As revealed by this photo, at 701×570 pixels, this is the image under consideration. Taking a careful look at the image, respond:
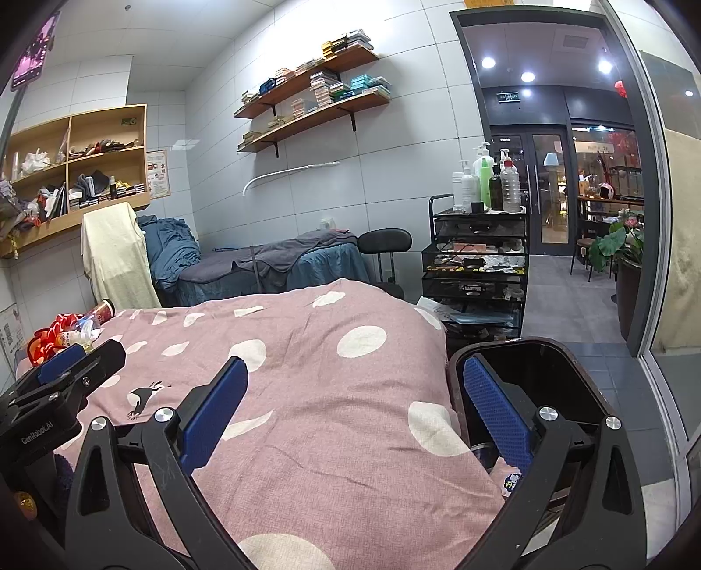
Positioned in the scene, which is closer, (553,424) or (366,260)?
(553,424)

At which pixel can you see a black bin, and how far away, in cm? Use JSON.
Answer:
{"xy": [539, 373], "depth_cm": 37.5}

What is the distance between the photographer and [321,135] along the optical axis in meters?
1.56

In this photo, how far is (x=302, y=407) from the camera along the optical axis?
0.794 ft

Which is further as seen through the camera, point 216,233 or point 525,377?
point 216,233

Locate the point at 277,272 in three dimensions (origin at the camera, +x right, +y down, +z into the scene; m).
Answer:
(-0.332, -0.044, 1.116)

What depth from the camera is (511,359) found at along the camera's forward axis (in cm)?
39.9

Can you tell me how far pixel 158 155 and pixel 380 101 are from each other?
2715mm

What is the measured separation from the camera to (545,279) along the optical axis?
2.61 meters

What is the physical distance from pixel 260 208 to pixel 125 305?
1.31 meters

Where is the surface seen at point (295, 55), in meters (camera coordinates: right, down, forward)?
(-0.444, -1.677, 1.424)

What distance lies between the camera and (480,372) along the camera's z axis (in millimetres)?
93

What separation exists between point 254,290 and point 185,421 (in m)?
1.21

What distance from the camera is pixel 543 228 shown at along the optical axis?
3.47m

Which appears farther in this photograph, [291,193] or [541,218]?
[541,218]

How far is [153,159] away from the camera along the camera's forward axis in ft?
7.30

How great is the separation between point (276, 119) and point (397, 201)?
38.84 inches

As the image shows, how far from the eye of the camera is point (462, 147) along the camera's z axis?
116.7cm
